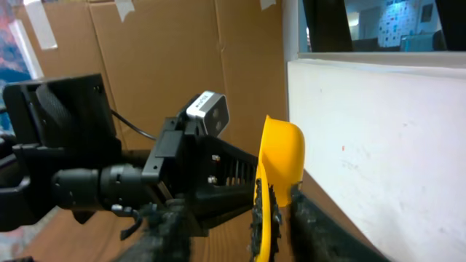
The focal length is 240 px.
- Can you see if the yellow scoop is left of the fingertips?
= No.
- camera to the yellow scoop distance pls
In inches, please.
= 5.9
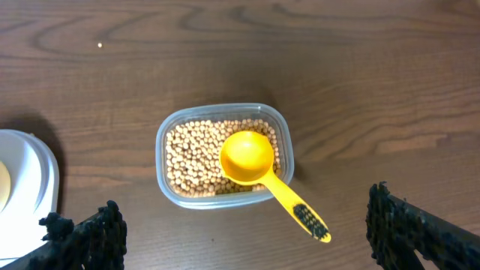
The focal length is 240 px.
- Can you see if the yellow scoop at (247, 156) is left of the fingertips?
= No.
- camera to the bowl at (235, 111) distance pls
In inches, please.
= 12.0
